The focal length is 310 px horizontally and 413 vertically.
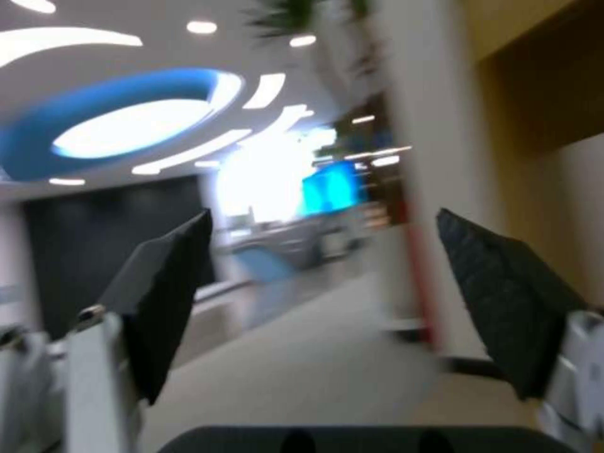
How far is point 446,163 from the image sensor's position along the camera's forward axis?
1149 millimetres

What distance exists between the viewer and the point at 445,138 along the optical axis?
3.722ft

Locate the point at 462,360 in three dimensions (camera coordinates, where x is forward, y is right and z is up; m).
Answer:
(1.196, 0.625, -0.394)

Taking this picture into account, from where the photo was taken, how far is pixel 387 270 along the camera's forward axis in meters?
1.73

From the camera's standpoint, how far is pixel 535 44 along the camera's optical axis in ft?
1.40

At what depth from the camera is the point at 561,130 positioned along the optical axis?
56.2 cm

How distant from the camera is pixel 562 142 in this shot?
0.57 metres

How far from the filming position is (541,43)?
43.1 centimetres

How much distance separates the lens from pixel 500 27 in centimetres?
40.9

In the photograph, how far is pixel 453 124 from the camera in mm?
1104
